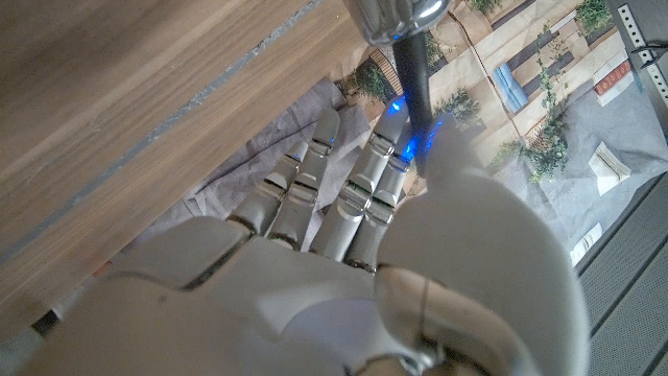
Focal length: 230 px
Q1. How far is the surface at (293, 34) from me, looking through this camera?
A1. 31.8cm

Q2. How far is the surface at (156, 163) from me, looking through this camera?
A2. 32.2cm

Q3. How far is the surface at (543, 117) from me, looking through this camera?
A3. 64.0cm

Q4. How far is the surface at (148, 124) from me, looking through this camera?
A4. 25.1cm

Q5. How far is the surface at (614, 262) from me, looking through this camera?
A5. 123.6cm

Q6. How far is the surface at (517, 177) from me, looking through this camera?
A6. 61.6cm

